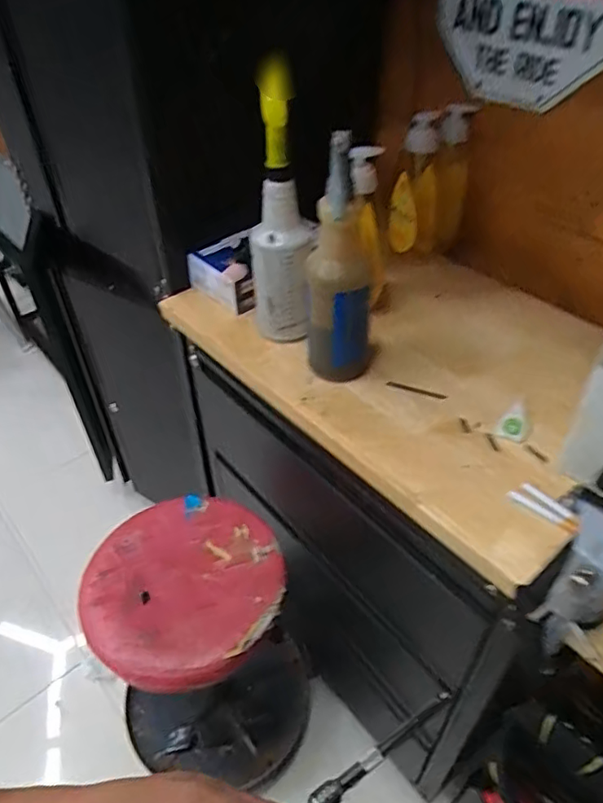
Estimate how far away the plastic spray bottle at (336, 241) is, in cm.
68.9
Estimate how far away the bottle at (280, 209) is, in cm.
72.9
